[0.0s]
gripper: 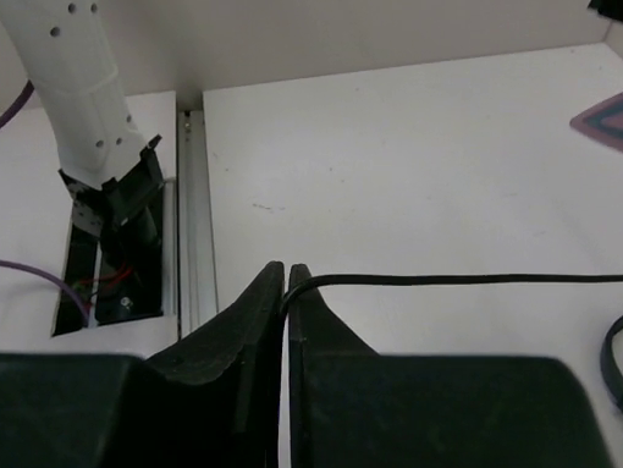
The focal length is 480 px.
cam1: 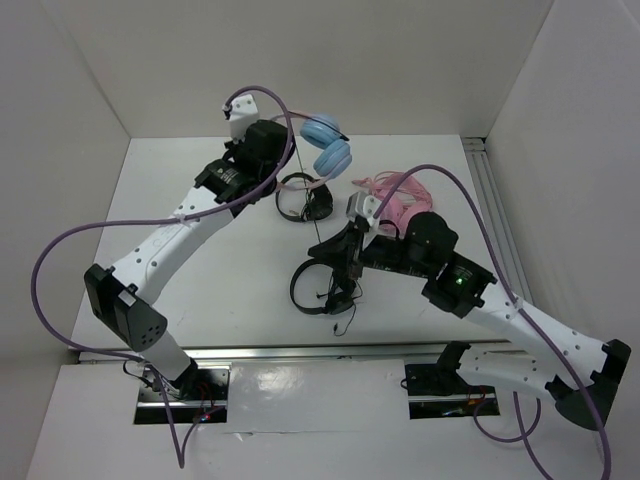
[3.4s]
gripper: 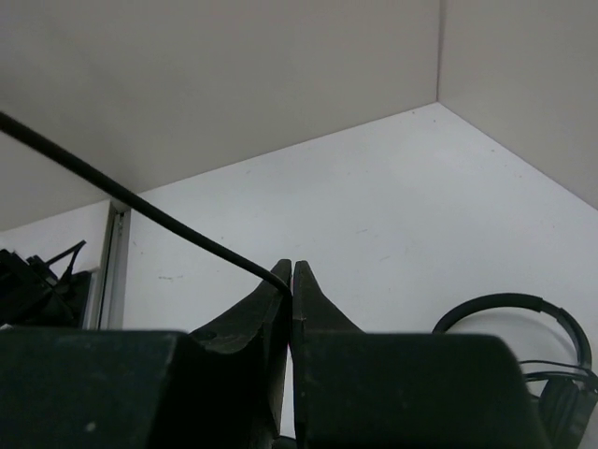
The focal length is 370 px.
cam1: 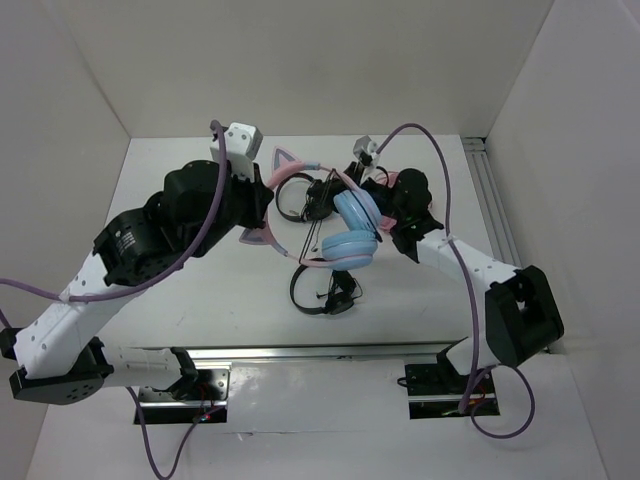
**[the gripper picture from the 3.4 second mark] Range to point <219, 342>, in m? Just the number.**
0.069

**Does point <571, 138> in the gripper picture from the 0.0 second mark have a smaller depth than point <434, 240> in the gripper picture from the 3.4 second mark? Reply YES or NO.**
NO.

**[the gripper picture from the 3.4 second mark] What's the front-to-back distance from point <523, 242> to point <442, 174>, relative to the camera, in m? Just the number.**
0.133

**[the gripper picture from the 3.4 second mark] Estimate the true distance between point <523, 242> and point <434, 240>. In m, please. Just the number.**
0.118

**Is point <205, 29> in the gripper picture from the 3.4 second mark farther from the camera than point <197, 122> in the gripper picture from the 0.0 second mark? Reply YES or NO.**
NO.

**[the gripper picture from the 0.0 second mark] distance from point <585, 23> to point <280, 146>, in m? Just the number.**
0.570

